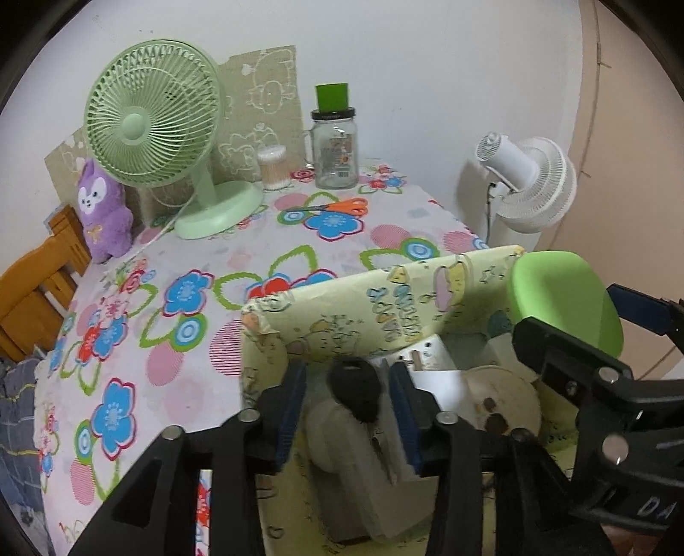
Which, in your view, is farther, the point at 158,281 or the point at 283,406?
the point at 158,281

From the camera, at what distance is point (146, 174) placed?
0.799 ft

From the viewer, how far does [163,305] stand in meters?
0.274

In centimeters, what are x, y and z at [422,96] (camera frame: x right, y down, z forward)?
(18.0, -47.3, 46.0)

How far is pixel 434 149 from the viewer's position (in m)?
0.579

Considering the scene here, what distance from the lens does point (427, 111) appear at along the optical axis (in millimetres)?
494

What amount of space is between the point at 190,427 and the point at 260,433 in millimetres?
168

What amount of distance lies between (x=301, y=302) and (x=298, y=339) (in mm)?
32

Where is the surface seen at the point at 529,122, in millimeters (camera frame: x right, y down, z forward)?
(612, -588, 562)

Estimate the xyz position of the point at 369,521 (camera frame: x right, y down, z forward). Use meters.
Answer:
(0.013, 0.115, 0.100)

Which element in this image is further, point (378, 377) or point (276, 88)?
point (276, 88)

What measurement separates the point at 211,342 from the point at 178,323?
6.0 centimetres

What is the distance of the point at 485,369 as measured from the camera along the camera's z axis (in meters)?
0.151

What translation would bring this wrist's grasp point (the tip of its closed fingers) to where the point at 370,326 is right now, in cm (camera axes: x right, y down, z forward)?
(1.7, -1.7, 4.1)

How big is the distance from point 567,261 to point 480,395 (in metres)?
0.096

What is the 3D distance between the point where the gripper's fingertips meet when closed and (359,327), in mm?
44

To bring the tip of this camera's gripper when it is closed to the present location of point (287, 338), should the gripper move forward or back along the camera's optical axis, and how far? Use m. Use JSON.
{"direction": "forward", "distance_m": 0.030}

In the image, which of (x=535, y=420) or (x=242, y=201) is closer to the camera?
(x=535, y=420)

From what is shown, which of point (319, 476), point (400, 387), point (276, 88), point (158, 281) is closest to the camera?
point (400, 387)

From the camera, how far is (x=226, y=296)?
27.8 centimetres

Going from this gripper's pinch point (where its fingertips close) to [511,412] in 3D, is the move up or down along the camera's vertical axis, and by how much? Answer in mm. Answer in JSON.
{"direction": "down", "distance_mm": 36}

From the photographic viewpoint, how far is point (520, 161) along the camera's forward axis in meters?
0.460

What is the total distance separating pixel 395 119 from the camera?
0.493 m

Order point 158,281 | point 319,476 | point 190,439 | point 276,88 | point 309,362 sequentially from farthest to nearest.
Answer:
1. point 276,88
2. point 158,281
3. point 309,362
4. point 319,476
5. point 190,439

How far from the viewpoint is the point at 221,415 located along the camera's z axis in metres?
0.189

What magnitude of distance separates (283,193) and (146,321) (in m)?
0.310

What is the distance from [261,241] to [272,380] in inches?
10.00
